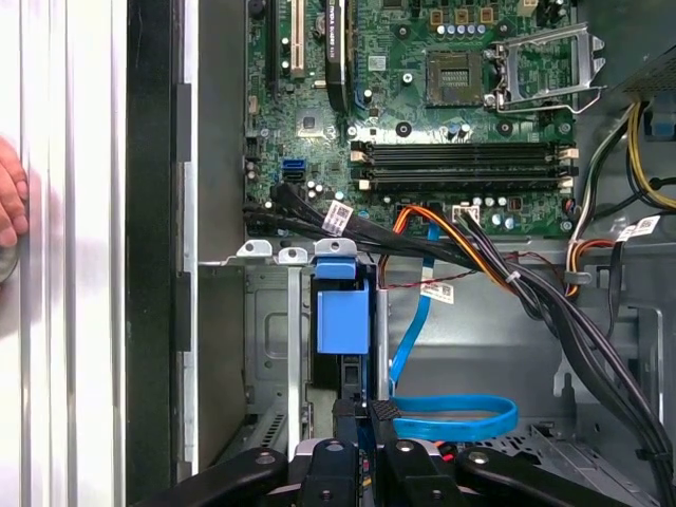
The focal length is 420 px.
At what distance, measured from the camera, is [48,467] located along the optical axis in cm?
34.6

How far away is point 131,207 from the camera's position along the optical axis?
0.16m

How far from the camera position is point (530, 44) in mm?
309

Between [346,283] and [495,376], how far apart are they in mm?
208

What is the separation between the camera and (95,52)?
13.81 inches

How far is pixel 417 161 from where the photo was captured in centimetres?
30.6

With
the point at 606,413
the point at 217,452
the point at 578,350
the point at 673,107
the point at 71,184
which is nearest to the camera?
the point at 578,350

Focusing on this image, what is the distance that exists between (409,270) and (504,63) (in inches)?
6.65

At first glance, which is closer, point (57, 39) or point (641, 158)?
point (641, 158)

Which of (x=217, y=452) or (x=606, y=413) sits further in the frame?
(x=606, y=413)

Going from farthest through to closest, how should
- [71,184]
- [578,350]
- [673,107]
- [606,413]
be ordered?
[71,184] → [673,107] → [606,413] → [578,350]

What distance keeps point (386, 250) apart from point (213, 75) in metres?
0.14

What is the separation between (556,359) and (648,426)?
0.13m

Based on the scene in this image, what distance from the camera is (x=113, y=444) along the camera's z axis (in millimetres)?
344

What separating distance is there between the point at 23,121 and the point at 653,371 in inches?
20.82

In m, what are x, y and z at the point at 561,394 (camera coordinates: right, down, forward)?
(0.144, 0.087, 0.264)

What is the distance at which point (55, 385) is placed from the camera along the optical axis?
1.141ft

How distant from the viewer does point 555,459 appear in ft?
0.90

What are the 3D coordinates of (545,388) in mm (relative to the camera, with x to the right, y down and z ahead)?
(163, 101, 322)

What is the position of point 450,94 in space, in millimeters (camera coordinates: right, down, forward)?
(86, -122, 312)

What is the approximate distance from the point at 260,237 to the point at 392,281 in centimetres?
10.8

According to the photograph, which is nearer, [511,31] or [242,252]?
[242,252]

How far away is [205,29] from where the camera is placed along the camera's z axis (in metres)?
0.21
